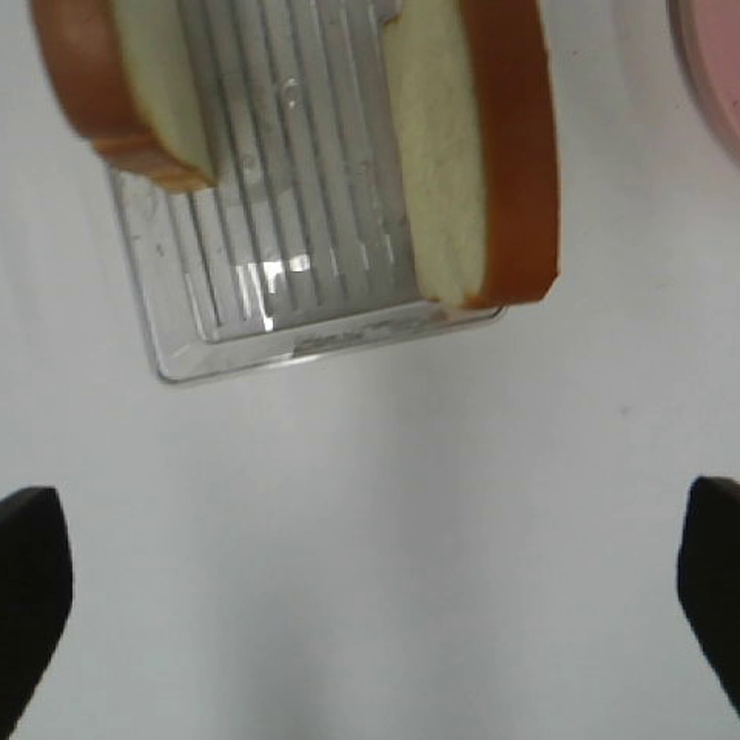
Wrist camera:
Quick one: is the gripper right or left of the bread @ 116,54 in the frame?
A: right B: left
A

Is the brown crust @ 77,31 positioned to the right of the end effector?
A: Yes B: No
B

